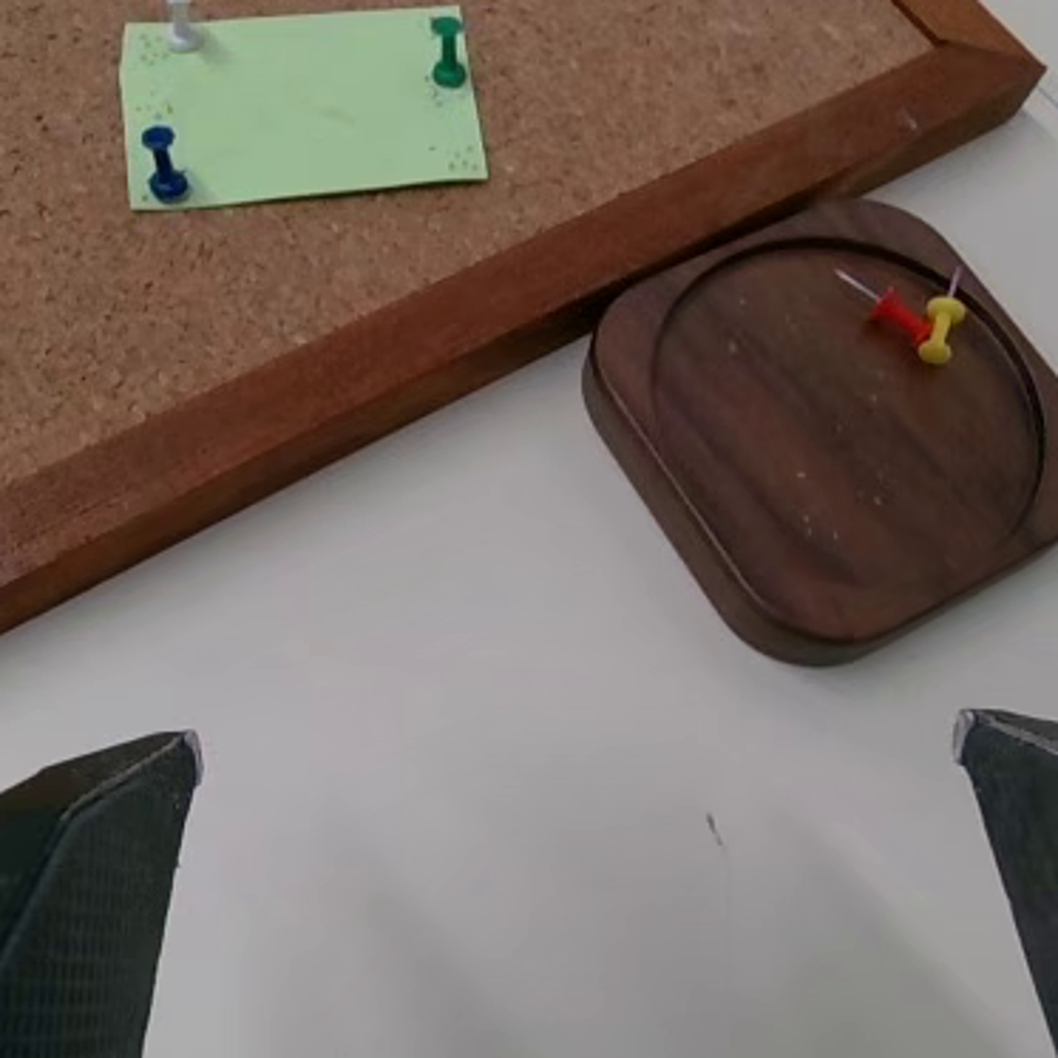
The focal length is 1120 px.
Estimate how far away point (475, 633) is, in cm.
20.9
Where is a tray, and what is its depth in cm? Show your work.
Position in the image: (849, 475)
Endpoints: (727, 249), (957, 600)
Size in pixels = √((957 − 727)² + (600 − 249)²) = 420 px
True size ≈ 8.8 cm
Depth = focal length × true size / size in pixels = 1120 × 8.8 / 420 = 23.5 cm
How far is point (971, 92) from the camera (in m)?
0.252
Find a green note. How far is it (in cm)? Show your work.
Position in the image: (307, 109)
Endpoints: (124, 118), (476, 98)
Size in pixels = √((476 − 124)² + (118 − 98)²) = 353 px
True size ≈ 7.4 cm
Depth = focal length × true size / size in pixels = 1120 × 7.4 / 353 = 23.5 cm
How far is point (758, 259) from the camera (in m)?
0.236
